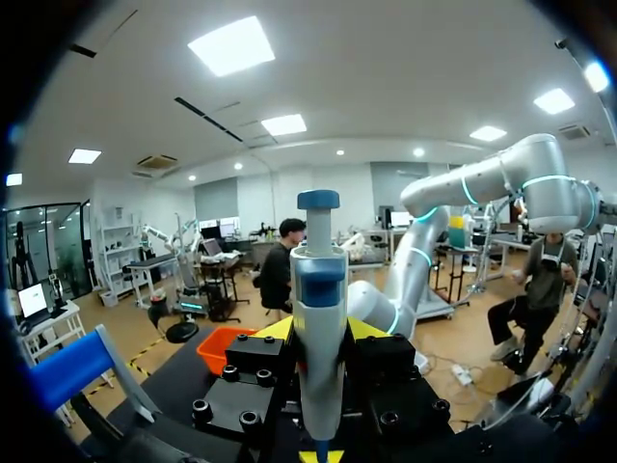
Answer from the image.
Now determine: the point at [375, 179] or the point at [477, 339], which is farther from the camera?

the point at [375, 179]

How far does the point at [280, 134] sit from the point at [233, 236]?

3.24 metres

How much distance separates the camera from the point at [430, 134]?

3.12 metres

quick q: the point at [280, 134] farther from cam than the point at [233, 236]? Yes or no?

no

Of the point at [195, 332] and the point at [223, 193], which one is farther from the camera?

the point at [223, 193]

